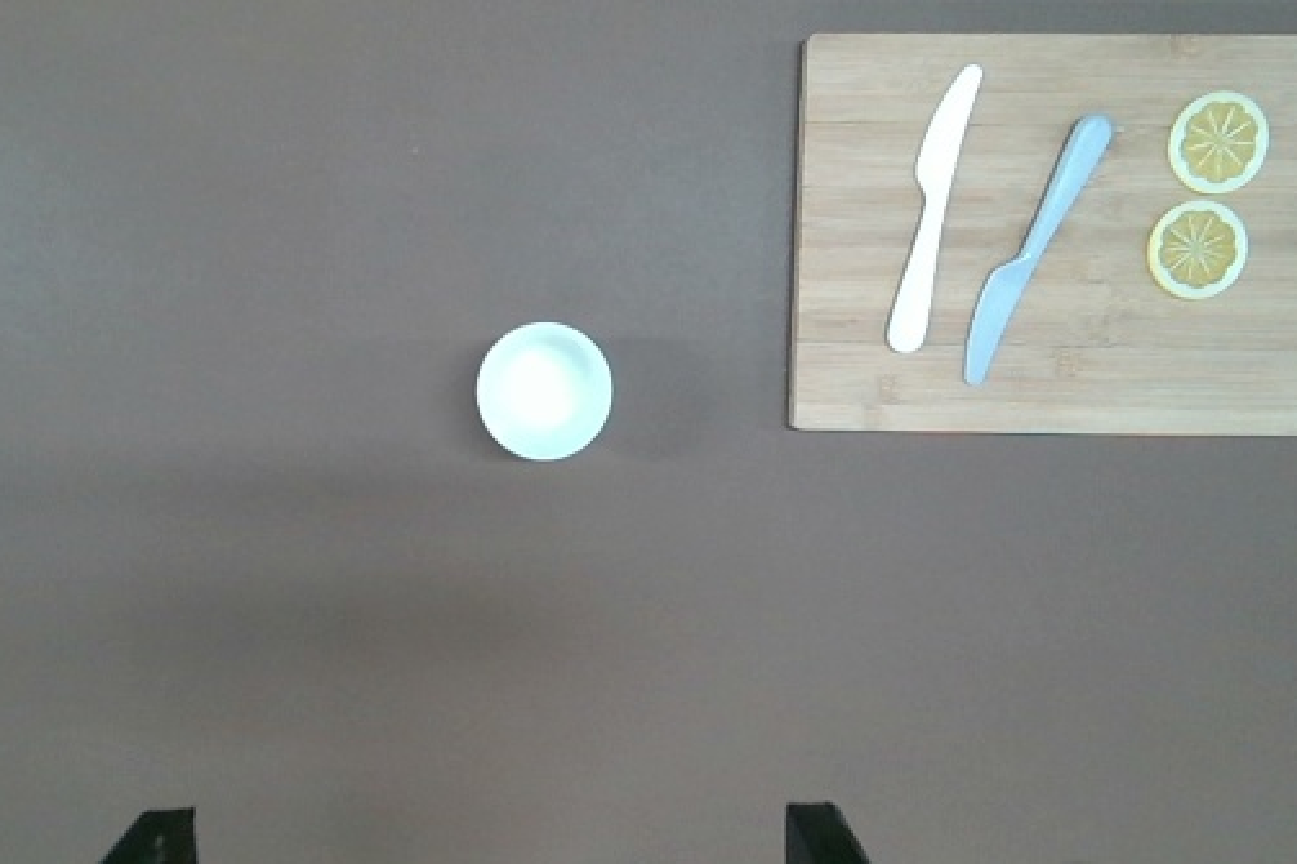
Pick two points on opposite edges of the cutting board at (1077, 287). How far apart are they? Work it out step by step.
Actual size ≈ 23.9 cm
Endpoints: (1075, 430), (1081, 36)
Size in pixels = √((1081 − 1075)² + (430 − 36)²) = 394 px
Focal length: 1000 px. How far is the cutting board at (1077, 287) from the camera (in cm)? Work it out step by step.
Depth = focal length × actual size ÷ size in pixels = 1000 × 23.9 ÷ 394 = 60.7 cm
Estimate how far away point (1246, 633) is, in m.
0.65
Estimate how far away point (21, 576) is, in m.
0.67
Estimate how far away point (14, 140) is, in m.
0.63
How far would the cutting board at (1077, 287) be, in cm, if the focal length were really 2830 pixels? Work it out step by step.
Depth = focal length × actual size ÷ size in pixels = 2830 × 23.9 ÷ 394 = 171.7 cm
